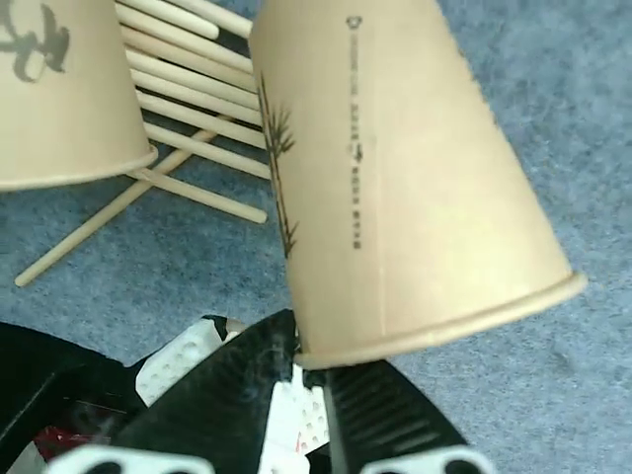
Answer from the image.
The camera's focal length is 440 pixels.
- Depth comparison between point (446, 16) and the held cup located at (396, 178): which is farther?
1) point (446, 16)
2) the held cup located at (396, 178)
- 1
